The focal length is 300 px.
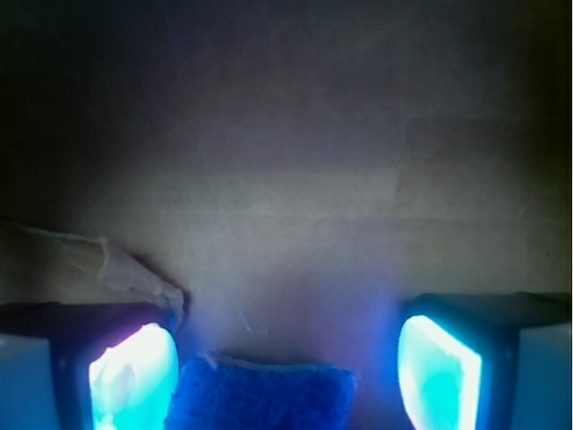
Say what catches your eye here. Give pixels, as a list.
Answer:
- rough flat blue sponge (260, 395)

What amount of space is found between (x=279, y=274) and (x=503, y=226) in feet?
0.153

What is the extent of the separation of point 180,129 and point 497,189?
0.068 meters

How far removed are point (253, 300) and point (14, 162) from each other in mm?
66

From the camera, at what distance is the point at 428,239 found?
5.9 centimetres

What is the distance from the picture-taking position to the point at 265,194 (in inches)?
2.53

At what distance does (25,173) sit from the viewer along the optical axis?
0.217 feet

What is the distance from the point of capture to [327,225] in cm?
6.2

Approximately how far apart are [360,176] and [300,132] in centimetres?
1.6

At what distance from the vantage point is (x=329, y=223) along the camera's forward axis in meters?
0.062

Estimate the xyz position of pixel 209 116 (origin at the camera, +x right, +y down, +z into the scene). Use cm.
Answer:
(-1.4, -2.2, 6.3)

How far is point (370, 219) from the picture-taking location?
0.061 m

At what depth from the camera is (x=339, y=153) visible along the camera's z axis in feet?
0.204

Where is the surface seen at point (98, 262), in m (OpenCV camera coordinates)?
(-0.040, 0.010, 0.066)

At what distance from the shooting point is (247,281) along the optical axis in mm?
62
